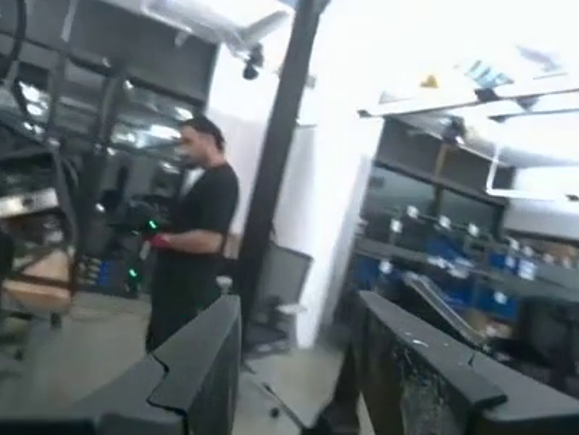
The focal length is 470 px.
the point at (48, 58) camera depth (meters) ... 4.2
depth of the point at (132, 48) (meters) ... 4.6
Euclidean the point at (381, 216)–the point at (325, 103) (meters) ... 1.3
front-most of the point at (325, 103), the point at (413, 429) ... point at (413, 429)
